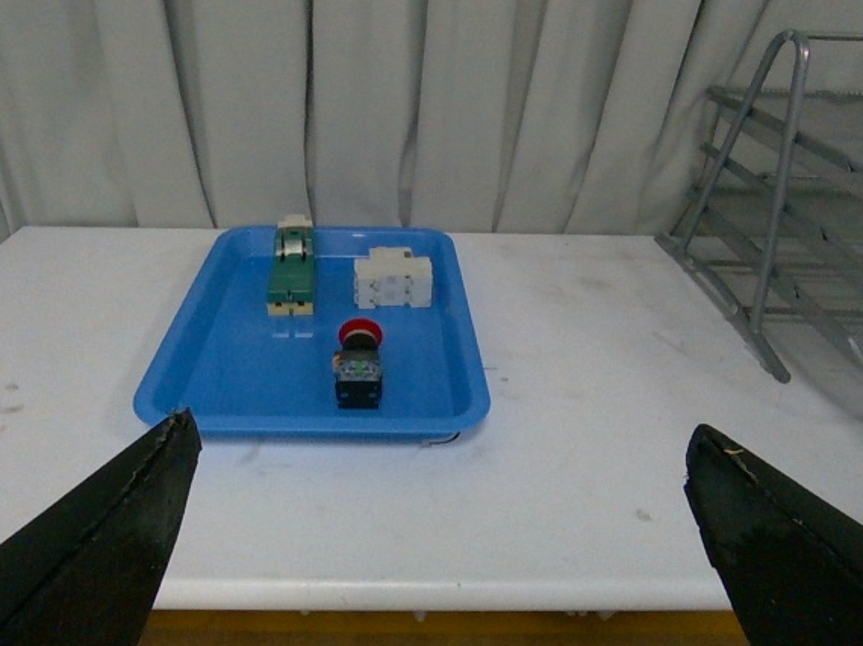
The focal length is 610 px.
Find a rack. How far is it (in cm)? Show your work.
Location: (769, 238)
Opposite edges: (759, 65), (759, 356)
Apparent span = 356 - 65 = 291 px
Actual span ~ 27.7 cm
Depth = focal length * actual span / apparent span = 610 * 27.7 / 291 = 58.1 cm
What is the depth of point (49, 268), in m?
0.684
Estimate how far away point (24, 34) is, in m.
0.636
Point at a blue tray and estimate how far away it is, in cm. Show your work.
Location: (249, 369)
Opposite edges: (170, 329), (474, 334)
Apparent span = sqrt((474 - 170)**2 + (334 - 329)**2) = 304 px
Actual span ~ 26.3 cm
Depth = focal length * actual span / apparent span = 610 * 26.3 / 304 = 52.8 cm
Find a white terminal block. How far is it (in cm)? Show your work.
Location: (389, 276)
Opposite edges: (355, 277), (432, 277)
Apparent span = 432 - 355 = 77 px
Actual span ~ 7.6 cm
Depth = focal length * actual span / apparent span = 610 * 7.6 / 77 = 60.2 cm
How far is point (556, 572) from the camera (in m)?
0.366
